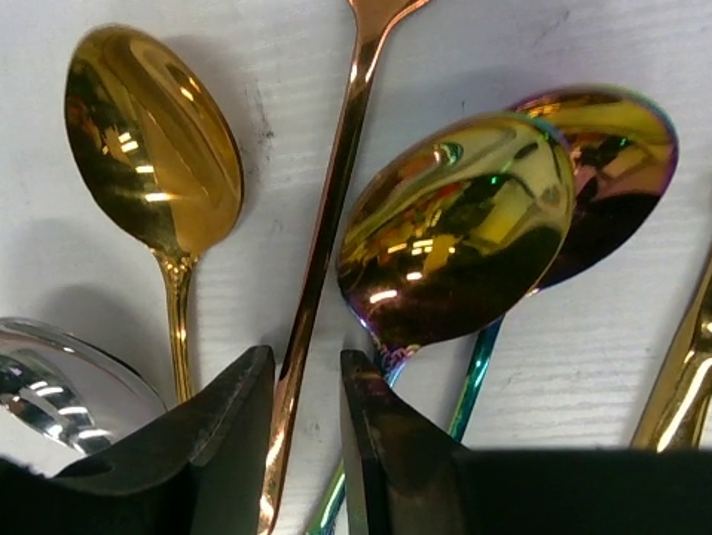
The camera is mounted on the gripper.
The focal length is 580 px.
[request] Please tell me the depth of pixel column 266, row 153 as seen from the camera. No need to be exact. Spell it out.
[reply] five inches
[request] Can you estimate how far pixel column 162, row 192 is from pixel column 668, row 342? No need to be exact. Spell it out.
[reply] five inches
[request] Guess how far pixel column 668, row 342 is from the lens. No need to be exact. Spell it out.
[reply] six inches
